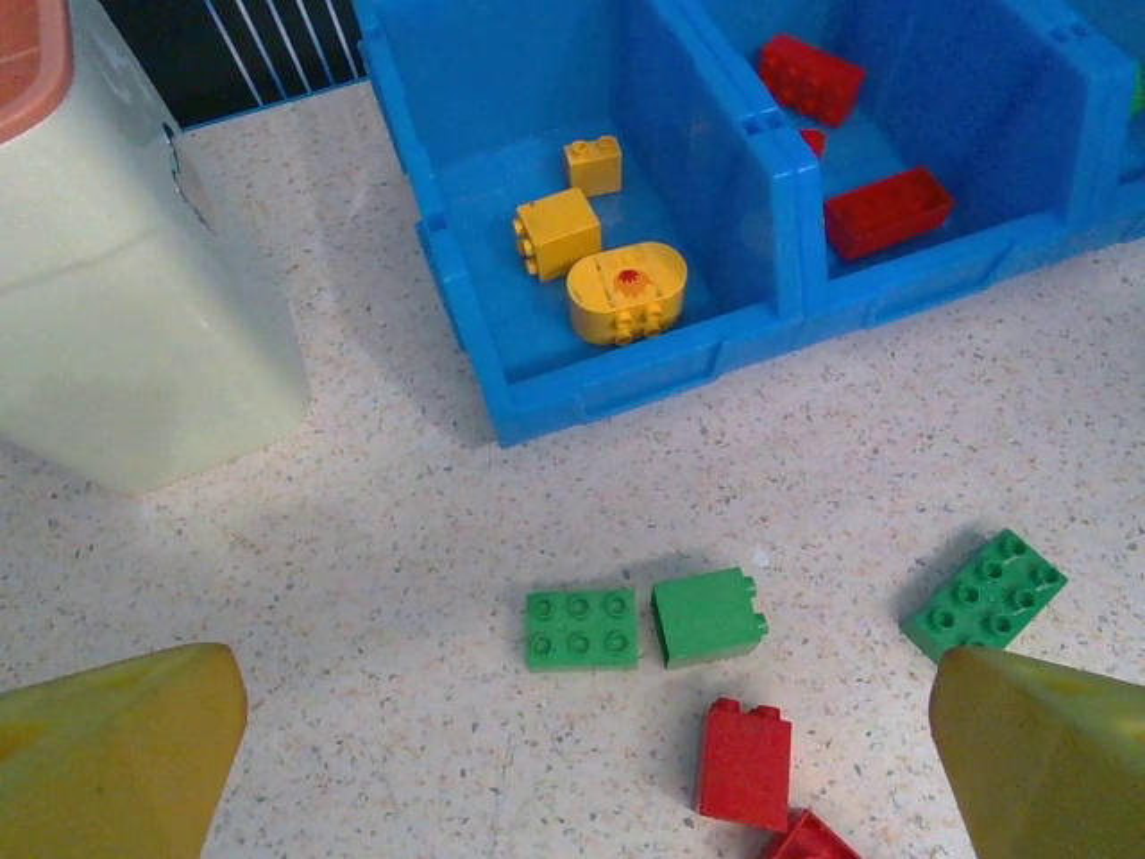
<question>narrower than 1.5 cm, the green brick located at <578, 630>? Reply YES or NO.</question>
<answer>NO</answer>
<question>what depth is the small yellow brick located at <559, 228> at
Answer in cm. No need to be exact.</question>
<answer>38 cm</answer>
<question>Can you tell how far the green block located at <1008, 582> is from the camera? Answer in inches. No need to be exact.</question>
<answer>12 in</answer>
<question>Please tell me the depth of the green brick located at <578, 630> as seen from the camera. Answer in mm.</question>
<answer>299 mm</answer>
